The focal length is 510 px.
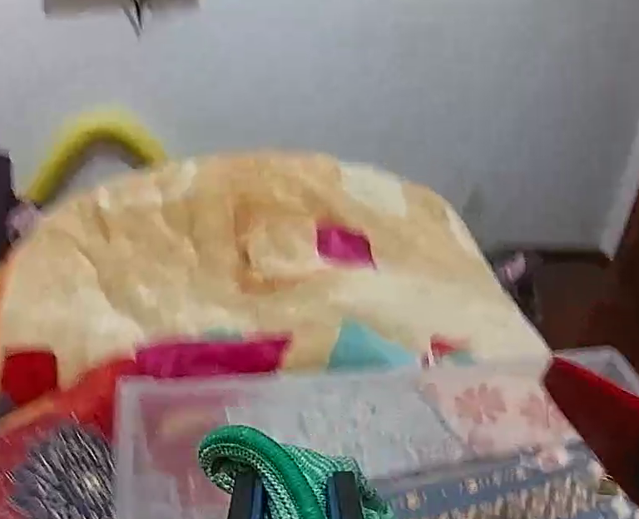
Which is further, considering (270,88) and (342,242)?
(270,88)

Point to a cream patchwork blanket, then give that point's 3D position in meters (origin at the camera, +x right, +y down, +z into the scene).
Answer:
(231, 264), at (-0.113, 0.006, 0.660)

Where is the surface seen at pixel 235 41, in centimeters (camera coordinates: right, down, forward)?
(-22.4, -62.0, 133.1)

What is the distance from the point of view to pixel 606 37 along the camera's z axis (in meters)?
1.661

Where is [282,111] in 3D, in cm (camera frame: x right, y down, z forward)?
(-10.5, -44.2, 147.8)

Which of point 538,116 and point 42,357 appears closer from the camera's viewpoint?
point 42,357

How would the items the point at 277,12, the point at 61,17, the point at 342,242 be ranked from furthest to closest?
the point at 277,12 → the point at 61,17 → the point at 342,242

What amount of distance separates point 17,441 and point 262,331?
27.5cm

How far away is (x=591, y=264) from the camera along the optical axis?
2.221 meters

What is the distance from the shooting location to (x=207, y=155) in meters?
1.471

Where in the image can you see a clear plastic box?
(165, 456)

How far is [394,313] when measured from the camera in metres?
0.582

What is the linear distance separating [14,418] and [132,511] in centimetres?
27.8

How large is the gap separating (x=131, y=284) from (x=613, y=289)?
2.149 meters

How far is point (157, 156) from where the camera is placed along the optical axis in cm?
140.2

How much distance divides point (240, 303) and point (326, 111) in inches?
41.59

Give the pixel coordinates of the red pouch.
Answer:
(606, 414)

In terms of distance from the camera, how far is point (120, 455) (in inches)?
6.32

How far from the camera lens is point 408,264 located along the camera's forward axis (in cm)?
73.0

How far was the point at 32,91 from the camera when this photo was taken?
119.8cm
